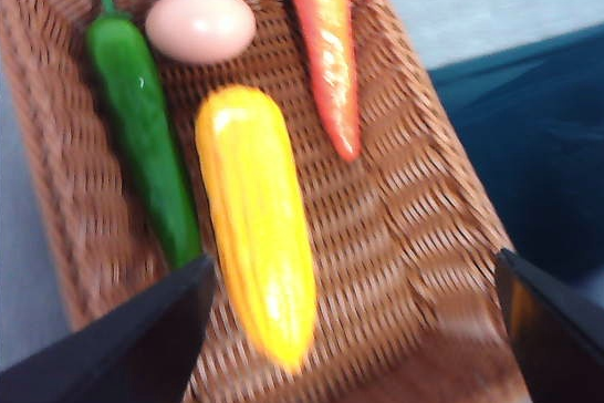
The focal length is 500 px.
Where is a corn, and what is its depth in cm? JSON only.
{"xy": [257, 216], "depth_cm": 24.0}
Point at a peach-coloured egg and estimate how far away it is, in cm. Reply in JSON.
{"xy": [201, 23], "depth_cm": 27.9}
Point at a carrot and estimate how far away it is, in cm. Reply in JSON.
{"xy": [323, 11], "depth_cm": 28.7}
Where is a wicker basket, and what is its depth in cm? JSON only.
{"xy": [426, 212], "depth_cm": 28.3}
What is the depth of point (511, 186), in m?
0.341
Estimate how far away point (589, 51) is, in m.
0.406
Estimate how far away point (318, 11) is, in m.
0.288
